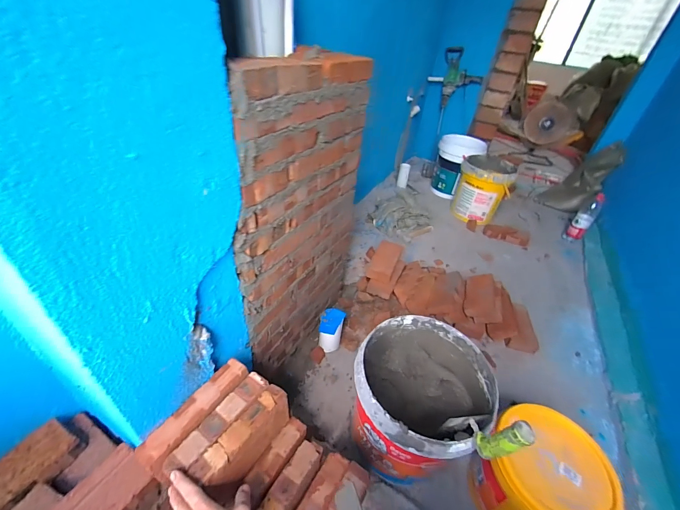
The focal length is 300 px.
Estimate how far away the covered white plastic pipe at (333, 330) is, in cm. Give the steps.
Opposite edges: (335, 308), (325, 352)
Actual size: about 16.2 cm
Apparent size = sqrt((335 - 325)^2 + (352 - 308)^2) = 45 px
Distance from the camera = focal length * actual size / apparent size = 300 * 16.2 / 45 = 108.0 cm
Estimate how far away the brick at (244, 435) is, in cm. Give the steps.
Opposite edges: (285, 392), (197, 483)
Actual size: about 24.0 cm
Apparent size = sqrt((285 - 197)^2 + (483 - 392)^2) = 127 px
Distance from the camera = focal length * actual size / apparent size = 300 * 24.0 / 127 = 56.7 cm
